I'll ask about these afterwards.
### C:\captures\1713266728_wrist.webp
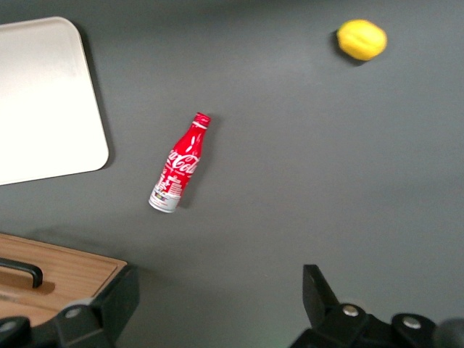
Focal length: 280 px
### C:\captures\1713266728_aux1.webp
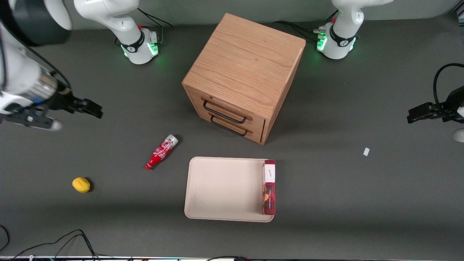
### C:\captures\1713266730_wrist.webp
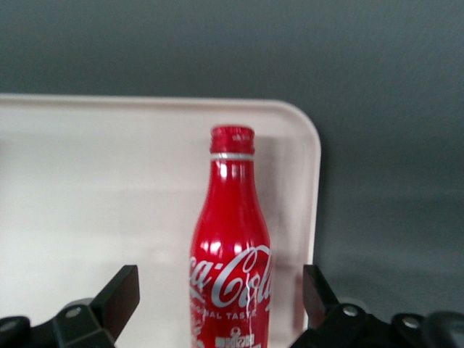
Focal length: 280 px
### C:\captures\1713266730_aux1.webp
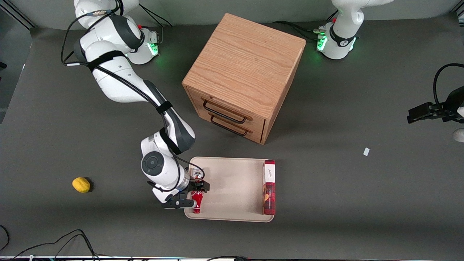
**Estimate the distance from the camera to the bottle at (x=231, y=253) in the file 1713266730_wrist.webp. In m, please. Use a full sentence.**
In camera coordinates, the bottle at (x=231, y=253) in the file 1713266730_wrist.webp has a depth of 0.160 m.

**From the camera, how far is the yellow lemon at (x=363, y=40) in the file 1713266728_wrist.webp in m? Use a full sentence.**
The yellow lemon at (x=363, y=40) in the file 1713266728_wrist.webp has a depth from the camera of 0.456 m.

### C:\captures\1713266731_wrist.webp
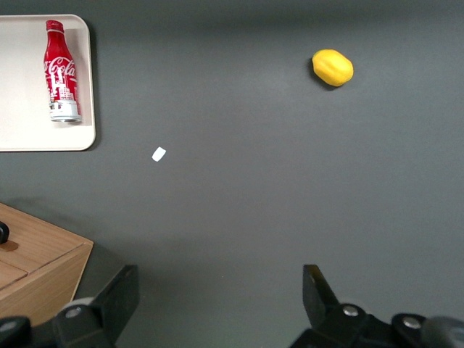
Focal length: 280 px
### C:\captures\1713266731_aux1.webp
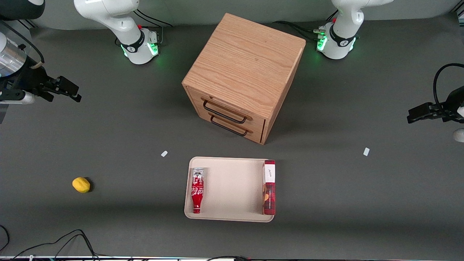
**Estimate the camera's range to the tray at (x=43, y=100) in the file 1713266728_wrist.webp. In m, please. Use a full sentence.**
Judging by eye, the tray at (x=43, y=100) in the file 1713266728_wrist.webp is 0.504 m from the camera.

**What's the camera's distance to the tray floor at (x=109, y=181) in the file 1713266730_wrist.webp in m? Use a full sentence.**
The distance between the lens and the tray floor at (x=109, y=181) in the file 1713266730_wrist.webp is 0.227 m.

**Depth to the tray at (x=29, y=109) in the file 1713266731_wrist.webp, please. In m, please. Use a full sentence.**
Relative to the camera, the tray at (x=29, y=109) in the file 1713266731_wrist.webp sits at a depth of 0.577 m.

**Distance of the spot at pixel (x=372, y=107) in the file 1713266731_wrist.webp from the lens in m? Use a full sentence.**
From the lens, the spot at pixel (x=372, y=107) in the file 1713266731_wrist.webp is about 0.559 m away.

